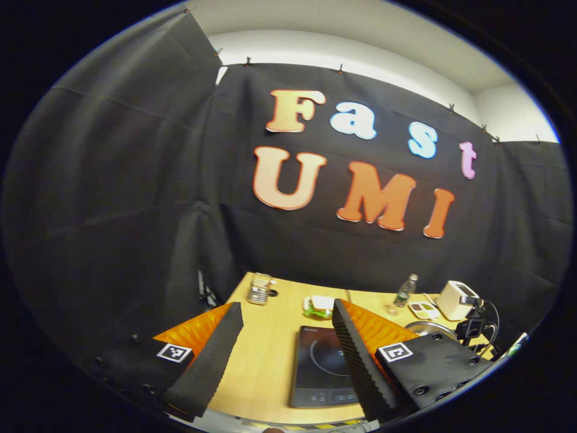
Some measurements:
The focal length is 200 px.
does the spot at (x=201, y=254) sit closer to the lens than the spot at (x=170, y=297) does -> No.
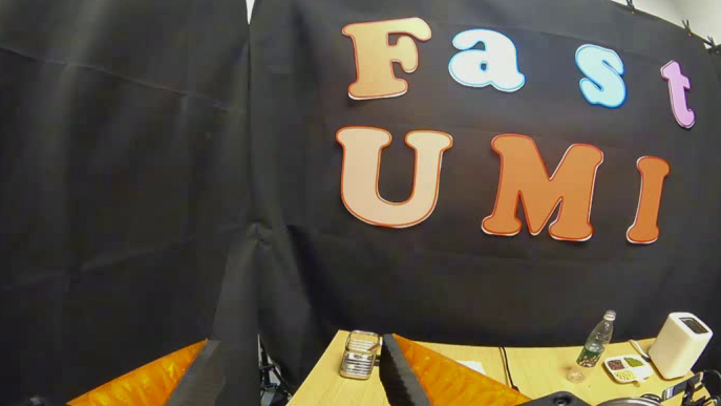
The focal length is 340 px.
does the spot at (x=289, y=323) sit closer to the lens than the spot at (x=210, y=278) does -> No.
